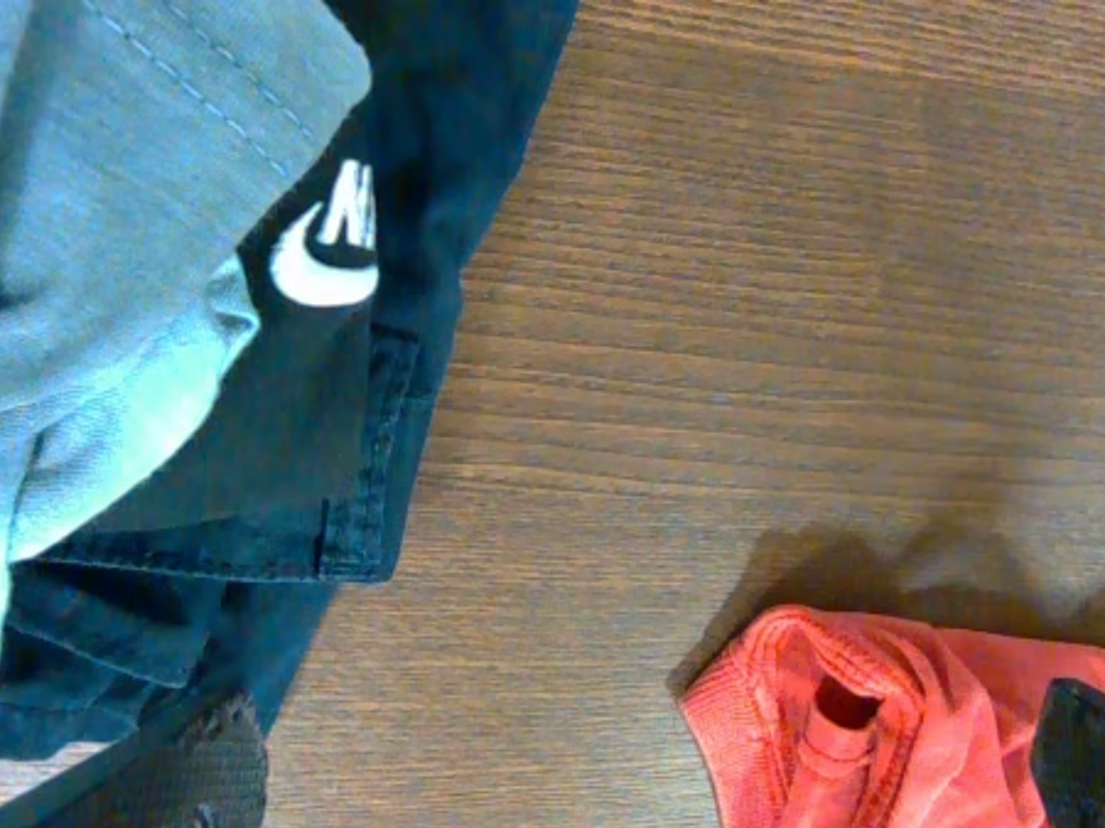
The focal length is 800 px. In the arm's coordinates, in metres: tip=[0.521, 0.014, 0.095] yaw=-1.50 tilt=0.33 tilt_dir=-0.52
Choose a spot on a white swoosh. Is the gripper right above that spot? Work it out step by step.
White swoosh: pixel (317, 283)
Where the gripper would land: (572, 508)
Offset right in the picture: about -0.045 m
Offset up in the picture: about 0.051 m
Picture right, in the arm's axes = (cos(yaw), sin(yaw)) = (cos(-1.50), sin(-1.50)) = (0.071, -0.997)
Picture up, in the arm's axes = (-sin(yaw), cos(yaw)) = (0.997, 0.071)
Move = offset right * picture right + offset up * picture up = -0.045 * (0.071, -0.997) + 0.051 * (0.997, 0.071) = (0.048, 0.048) m
Goal = tip + move = (0.521, 0.014) + (0.048, 0.048) = (0.569, 0.062) m
Distance to move = sqrt(0.048^2 + 0.048^2) = 0.068 m
Lined up (within 0.02 m)? 0.068 >= 0.02, so no
